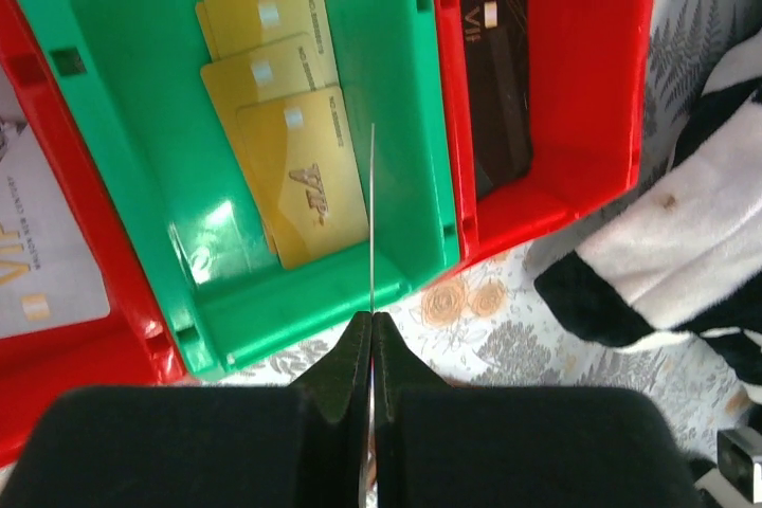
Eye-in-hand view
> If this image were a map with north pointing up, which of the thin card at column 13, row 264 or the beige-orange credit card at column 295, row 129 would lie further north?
the beige-orange credit card
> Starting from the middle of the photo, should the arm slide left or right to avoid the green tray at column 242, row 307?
right
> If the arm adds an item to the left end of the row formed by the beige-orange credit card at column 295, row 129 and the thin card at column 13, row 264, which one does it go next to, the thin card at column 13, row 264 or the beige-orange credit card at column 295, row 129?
the thin card
